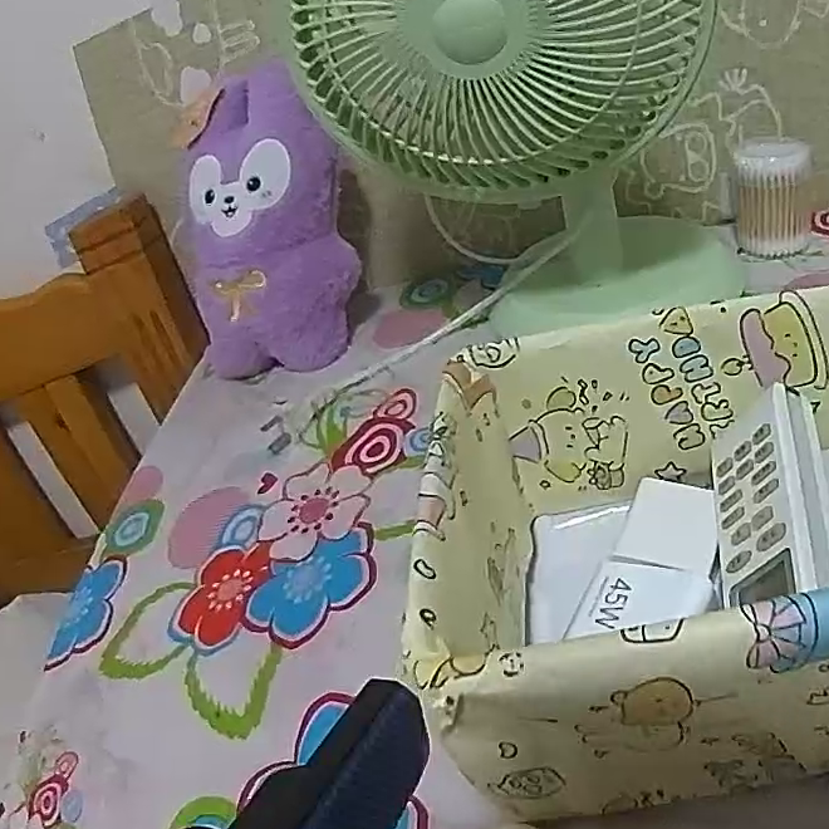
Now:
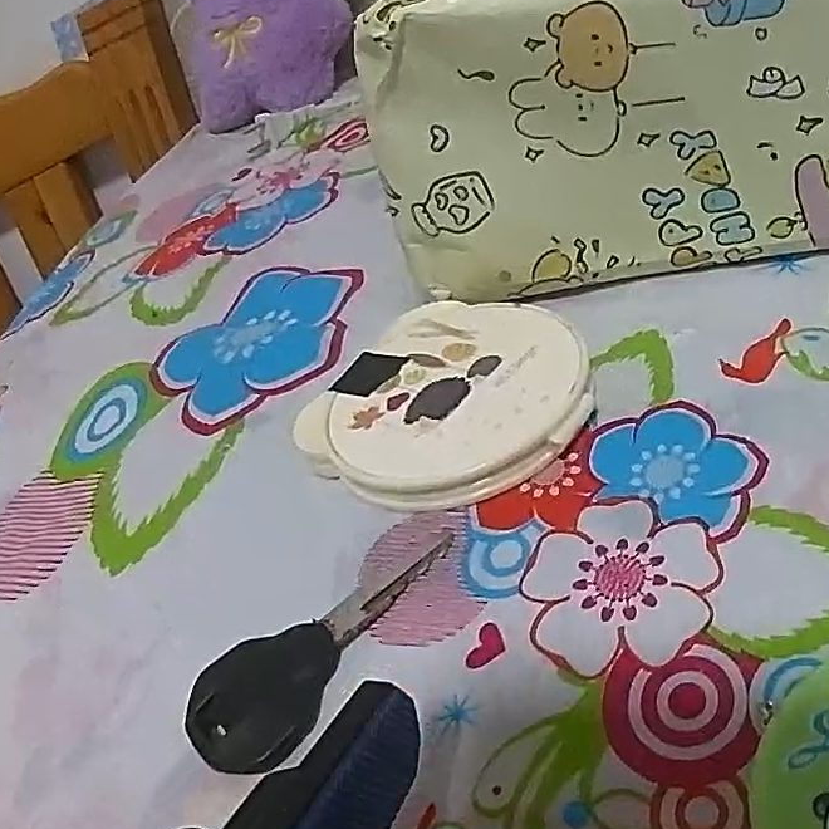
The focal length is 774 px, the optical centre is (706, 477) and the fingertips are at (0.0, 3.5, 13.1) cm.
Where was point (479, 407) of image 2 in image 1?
out of view
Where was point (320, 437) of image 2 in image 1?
out of view
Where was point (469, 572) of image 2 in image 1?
out of view
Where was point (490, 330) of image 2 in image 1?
out of view
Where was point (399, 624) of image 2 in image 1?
out of view
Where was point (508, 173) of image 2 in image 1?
[576, 766]
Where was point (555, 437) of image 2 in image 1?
out of view
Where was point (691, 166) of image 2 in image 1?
[750, 748]
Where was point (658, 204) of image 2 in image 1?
[719, 769]
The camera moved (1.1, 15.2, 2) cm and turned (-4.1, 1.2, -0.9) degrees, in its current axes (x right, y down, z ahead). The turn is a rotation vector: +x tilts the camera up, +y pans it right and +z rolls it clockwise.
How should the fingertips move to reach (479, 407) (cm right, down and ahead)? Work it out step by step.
In image 1: out of view, so can't triangulate
Depth by eye ≈ 18.3 cm
Right of the camera ≈ -5.6 cm
Down from the camera ≈ -1.7 cm
Offset = (right, down, depth) − fingertips = (-5.6, -1.7, 18.3) − (0.0, 3.5, 13.1) = (-5.6, -5.2, 5.2) cm
Between the fingers? no
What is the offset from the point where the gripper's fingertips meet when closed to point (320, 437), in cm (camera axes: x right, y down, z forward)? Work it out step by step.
In image 1: out of view, so can't triangulate
Depth by eye ≈ 18.1 cm
Right of the camera ≈ -9.9 cm
Down from the camera ≈ -1.0 cm
Offset = (right, down, depth) − fingertips = (-9.9, -1.0, 18.1) − (0.0, 3.5, 13.1) = (-9.9, -4.5, 5.0) cm
Between the fingers? no
